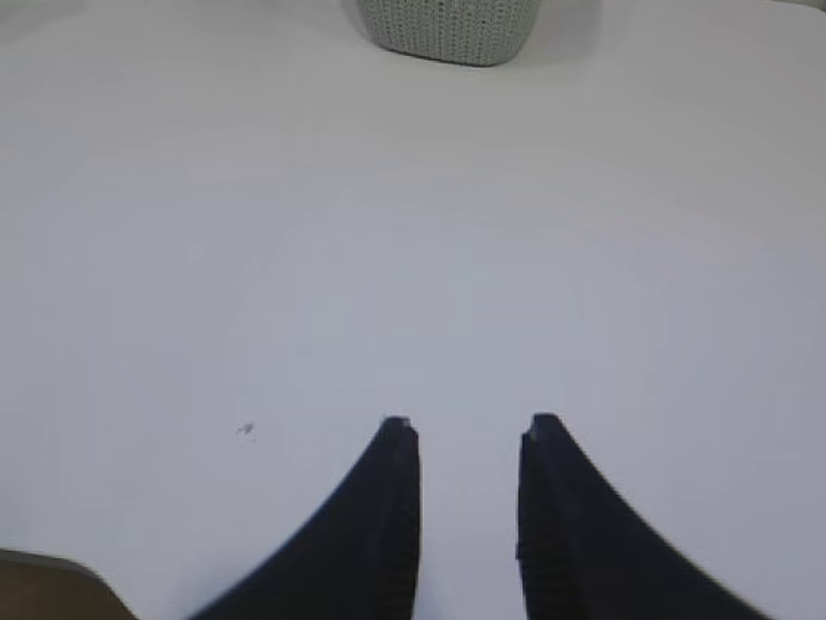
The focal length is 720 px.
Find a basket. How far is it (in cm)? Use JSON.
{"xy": [457, 19], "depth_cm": 53.2}
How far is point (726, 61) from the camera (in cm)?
59.8
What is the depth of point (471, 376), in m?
0.387
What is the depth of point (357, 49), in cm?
57.2
